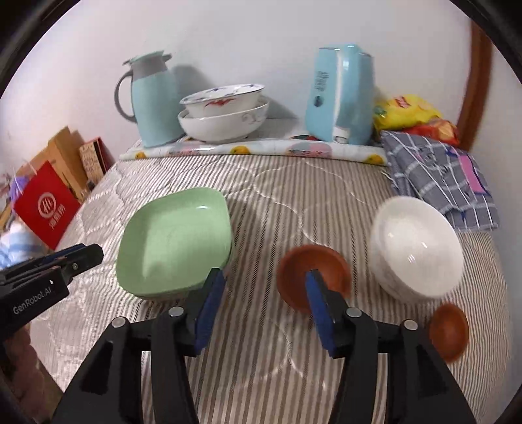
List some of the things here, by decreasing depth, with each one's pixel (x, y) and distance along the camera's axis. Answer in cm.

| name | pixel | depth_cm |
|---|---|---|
| blue electric kettle | [156, 98] | 34.0 |
| white bowl | [230, 128] | 33.0 |
| yellow snack bag | [406, 111] | 31.0 |
| white bowl | [227, 99] | 30.3 |
| blue electric kettle | [339, 109] | 26.5 |
| green square bowl | [168, 248] | 22.7 |
| brown bowl | [292, 269] | 19.3 |
| white bowl | [416, 255] | 19.0 |

